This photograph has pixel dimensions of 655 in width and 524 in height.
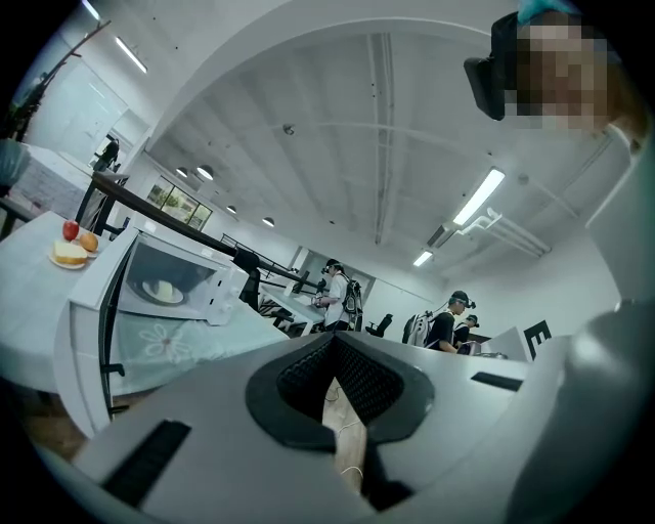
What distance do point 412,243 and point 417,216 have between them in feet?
4.414

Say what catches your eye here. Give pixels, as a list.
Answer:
- white microwave (168, 282)

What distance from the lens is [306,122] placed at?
2.303 metres

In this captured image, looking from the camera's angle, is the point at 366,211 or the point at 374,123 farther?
the point at 366,211

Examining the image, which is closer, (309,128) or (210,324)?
(210,324)

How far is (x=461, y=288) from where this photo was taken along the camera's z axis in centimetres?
387.1

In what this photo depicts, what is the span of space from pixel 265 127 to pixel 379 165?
2.553 metres

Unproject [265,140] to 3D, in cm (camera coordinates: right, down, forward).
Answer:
(-150.2, -280.7, 296.8)

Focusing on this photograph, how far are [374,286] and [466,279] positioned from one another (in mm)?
3047

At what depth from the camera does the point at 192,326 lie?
420 mm

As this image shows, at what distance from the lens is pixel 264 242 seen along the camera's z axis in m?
6.002

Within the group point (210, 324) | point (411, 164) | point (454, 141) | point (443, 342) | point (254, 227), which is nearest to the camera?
point (210, 324)

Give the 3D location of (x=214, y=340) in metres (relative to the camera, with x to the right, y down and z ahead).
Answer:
(-0.405, 0.286, 0.435)

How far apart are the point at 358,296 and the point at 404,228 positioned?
3.074 metres

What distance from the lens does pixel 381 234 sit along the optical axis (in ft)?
16.086

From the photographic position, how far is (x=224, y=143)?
3169 millimetres

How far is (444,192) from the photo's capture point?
2.369 metres

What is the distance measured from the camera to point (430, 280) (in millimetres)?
5059
